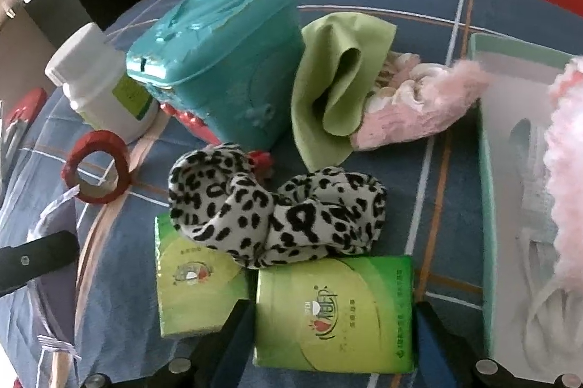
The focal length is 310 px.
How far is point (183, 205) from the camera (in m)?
0.11
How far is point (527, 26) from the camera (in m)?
0.20
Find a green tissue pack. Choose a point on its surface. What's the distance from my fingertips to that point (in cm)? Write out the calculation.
Where the fingertips would meet: at (331, 309), depth ≈ 12.9 cm
Green tissue pack: at (337, 315), depth ≈ 11.3 cm
Forward = object depth − fingertip depth = 11.3 − 12.9 = -1.6 cm
Right of the fingertips ≈ 0.2 cm
Down from the fingertips ≈ -0.2 cm
Distance = √(forward² + right² + down²) = √((-1.6)² + 0.2² + (-0.2)²) = 1.6 cm
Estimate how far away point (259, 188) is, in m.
0.11
